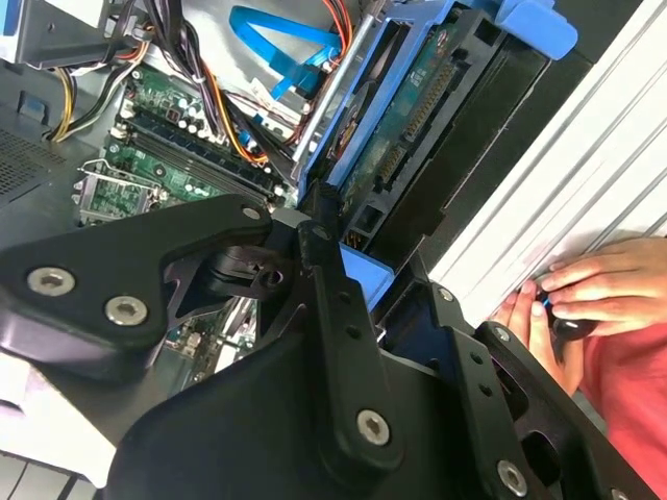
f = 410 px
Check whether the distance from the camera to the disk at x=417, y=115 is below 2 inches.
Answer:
No.
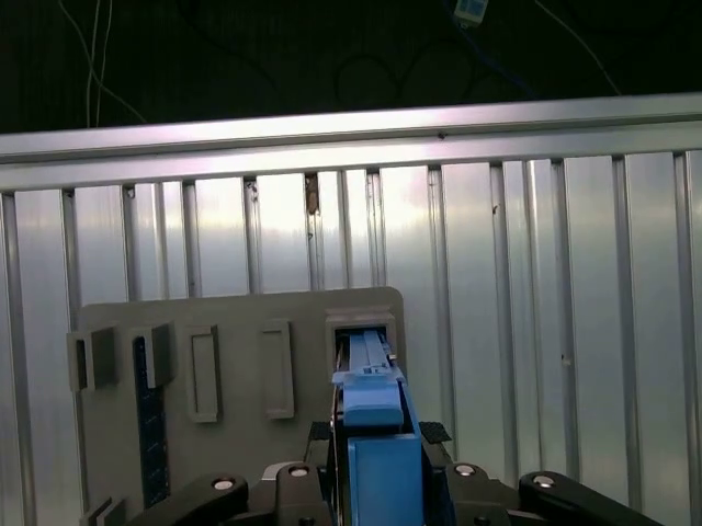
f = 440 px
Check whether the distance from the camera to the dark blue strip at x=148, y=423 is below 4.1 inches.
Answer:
No.
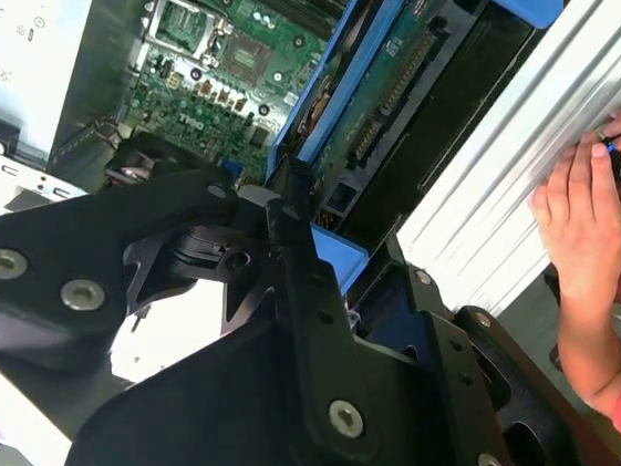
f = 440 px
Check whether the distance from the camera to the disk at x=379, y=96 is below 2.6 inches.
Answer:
No.
